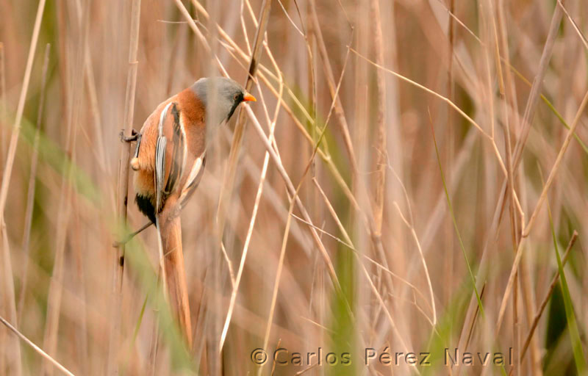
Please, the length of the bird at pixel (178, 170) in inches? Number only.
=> 6.1
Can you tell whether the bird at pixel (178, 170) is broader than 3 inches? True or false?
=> false
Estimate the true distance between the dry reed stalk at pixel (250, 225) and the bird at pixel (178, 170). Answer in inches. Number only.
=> 2.7
